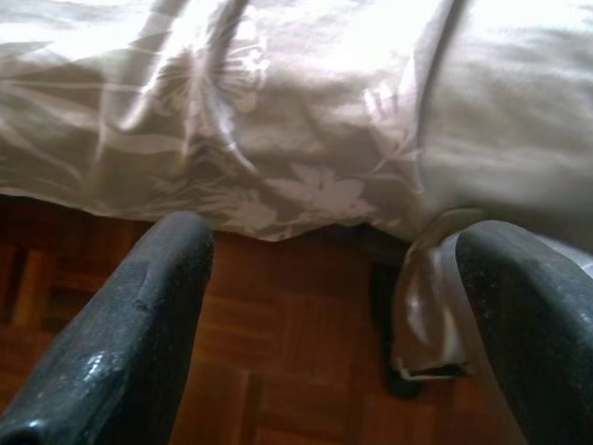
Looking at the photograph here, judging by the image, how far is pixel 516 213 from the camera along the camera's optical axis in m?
0.245

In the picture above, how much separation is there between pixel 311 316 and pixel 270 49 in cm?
49.8

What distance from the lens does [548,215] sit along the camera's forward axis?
0.240 meters

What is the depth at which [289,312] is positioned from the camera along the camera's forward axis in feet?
2.169

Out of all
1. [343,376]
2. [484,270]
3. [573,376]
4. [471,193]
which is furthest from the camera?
[343,376]

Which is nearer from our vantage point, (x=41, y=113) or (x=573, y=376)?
(x=573, y=376)

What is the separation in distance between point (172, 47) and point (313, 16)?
0.270 ft

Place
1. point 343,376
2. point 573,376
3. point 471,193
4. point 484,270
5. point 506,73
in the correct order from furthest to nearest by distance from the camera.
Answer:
point 343,376
point 471,193
point 506,73
point 484,270
point 573,376

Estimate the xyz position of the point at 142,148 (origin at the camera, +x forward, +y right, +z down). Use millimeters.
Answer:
(259, -98, -47)

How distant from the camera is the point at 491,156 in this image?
22.3 cm

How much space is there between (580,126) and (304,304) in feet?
1.658

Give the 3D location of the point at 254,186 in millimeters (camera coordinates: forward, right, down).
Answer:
(282, -30, -25)

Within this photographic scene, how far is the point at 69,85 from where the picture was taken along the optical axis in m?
0.249

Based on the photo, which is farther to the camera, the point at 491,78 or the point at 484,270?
the point at 491,78

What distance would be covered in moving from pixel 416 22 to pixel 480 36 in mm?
34

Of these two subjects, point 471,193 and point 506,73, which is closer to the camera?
point 506,73

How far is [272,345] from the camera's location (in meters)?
0.662

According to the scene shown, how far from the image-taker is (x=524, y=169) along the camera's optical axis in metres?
0.223

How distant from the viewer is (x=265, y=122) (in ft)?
0.775

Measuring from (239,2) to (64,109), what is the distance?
13.0 centimetres

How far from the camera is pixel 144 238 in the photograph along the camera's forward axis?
8.8 centimetres

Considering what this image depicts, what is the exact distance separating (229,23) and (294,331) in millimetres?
519

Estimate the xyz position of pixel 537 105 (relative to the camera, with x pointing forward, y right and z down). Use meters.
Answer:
(0.209, 0.127, -0.062)
